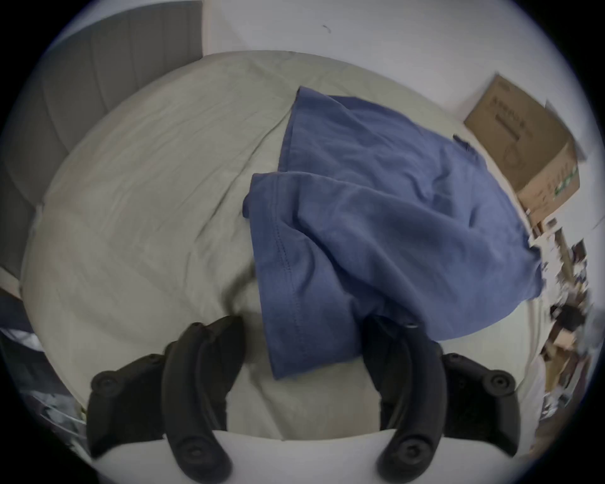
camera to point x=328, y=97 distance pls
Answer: Roughly 0.23 m.
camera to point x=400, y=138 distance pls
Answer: Roughly 0.25 m.
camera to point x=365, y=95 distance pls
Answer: Roughly 0.28 m.
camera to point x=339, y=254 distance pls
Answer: Roughly 0.14 m.
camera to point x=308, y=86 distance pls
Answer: Roughly 0.24 m.
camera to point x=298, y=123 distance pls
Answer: Roughly 0.18 m.
